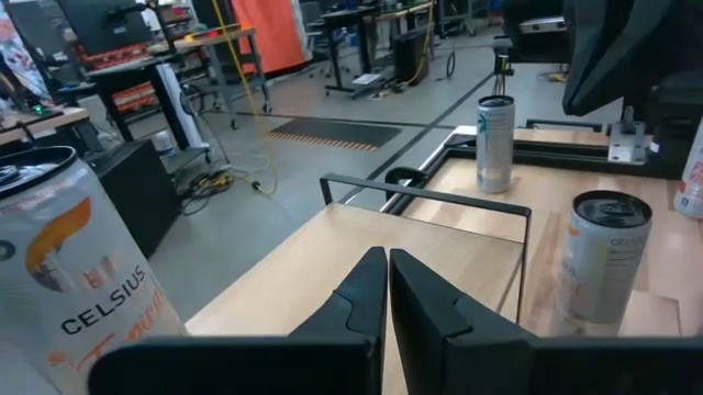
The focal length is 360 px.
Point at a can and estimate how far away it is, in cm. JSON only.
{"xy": [497, 105], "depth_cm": 54.0}
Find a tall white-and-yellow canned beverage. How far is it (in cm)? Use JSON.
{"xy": [611, 214], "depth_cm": 28.1}
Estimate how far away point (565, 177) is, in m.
0.617
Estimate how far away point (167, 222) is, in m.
2.389
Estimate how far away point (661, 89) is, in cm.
50.9
